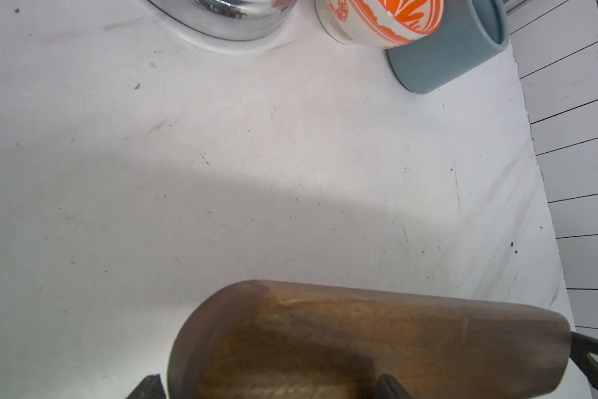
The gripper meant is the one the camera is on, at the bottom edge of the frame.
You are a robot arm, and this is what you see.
Input: Quick one: lateral offset from the jaws to the blue-grey cup? Use a full sentence.
Output: The left-right offset of the blue-grey cup with respect to the end effector is 156 mm to the right.
Input: Quick one: lateral offset from the jaws to the stand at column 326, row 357? Use a full sentence.
Output: The left-right offset of the stand with respect to the end effector is 18 mm to the right.
Input: Quick one: lateral offset from the jaws to the rack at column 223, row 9? Use a full sentence.
Output: The left-right offset of the rack with respect to the end effector is 23 mm to the left.
Input: How far must the end effector move forward until its tips are level with the rack? Use a full sentence.
Output: Counting only the direction the gripper points, the rack is ahead of the jaw tips by 140 mm.
Input: From the hand camera, give the stand's vertical offset from the gripper centerline. Use a full sentence.
Output: In the gripper frame, the stand's up/down displacement from the approach line is 18 mm up.
